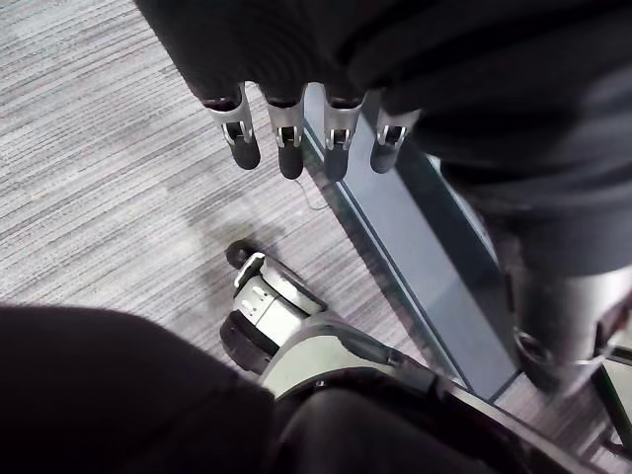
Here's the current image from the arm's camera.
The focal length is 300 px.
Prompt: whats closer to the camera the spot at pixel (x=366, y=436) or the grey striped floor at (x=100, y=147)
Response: The spot at pixel (x=366, y=436) is in front.

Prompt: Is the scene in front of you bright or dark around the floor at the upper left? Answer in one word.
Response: Bright

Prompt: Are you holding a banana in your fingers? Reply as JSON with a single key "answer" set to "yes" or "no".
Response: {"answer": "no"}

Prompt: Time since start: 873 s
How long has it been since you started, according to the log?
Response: 873 seconds

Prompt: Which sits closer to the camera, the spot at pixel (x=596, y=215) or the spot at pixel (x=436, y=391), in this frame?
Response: The spot at pixel (x=596, y=215) sits closer.

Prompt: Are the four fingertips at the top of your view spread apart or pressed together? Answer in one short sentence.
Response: The four fingertips are spread apart, with gaps between them.

